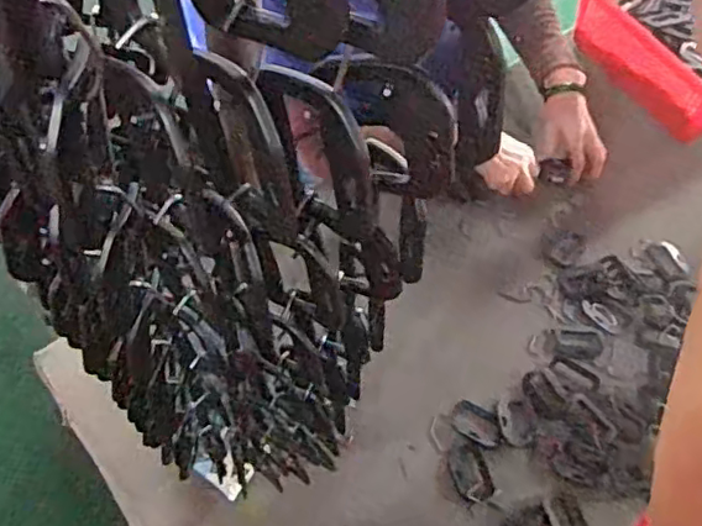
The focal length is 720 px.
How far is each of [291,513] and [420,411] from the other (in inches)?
7.54

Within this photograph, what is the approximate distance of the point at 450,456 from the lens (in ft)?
2.744

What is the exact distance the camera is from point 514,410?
2.806 ft

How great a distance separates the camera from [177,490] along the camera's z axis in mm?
782

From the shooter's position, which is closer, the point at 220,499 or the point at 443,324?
the point at 220,499

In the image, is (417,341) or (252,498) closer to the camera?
(252,498)

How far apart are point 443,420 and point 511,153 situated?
1.164ft

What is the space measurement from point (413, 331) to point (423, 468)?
161 millimetres

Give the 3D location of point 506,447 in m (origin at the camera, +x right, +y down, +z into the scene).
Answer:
(0.178, 0.212, 0.837)

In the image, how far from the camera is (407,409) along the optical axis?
2.811 ft

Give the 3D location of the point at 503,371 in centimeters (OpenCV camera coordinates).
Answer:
(18.3, 13.0, 87.1)

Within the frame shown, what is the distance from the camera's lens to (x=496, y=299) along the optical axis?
893mm

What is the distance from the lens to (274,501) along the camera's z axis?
783 millimetres

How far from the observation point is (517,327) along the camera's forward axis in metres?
0.882

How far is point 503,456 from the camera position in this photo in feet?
2.730

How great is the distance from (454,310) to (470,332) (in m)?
0.033

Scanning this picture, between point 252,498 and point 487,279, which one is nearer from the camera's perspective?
point 252,498

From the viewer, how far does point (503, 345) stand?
87.9cm

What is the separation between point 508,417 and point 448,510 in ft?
0.426

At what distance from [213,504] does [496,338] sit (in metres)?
0.383

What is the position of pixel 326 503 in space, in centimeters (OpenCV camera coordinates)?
(-2.7, 26.6, 79.7)
